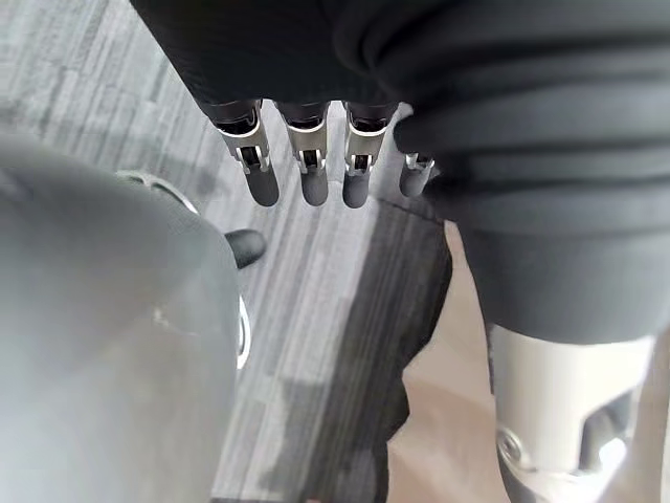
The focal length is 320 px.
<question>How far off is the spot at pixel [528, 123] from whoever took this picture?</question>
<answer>48 mm, roughly.</answer>
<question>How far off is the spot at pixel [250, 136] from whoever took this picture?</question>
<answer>133 mm, roughly.</answer>
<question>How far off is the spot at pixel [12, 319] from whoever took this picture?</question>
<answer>128 mm, roughly.</answer>
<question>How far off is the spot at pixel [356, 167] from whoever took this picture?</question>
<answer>167 mm, roughly.</answer>
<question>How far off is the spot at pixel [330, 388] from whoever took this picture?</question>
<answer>651 mm, roughly.</answer>
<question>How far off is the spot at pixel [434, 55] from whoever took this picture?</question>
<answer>51 mm, roughly.</answer>
